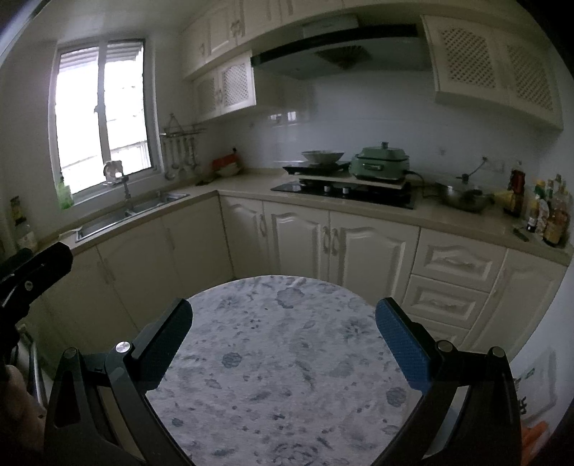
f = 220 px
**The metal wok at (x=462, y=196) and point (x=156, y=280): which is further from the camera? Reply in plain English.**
Of the metal wok at (x=462, y=196) and point (x=156, y=280), the one with the larger depth is point (x=156, y=280).

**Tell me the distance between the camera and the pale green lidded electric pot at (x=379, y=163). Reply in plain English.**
The pale green lidded electric pot at (x=379, y=163) appears at a camera distance of 844 mm.

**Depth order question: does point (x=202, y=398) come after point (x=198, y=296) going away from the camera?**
no

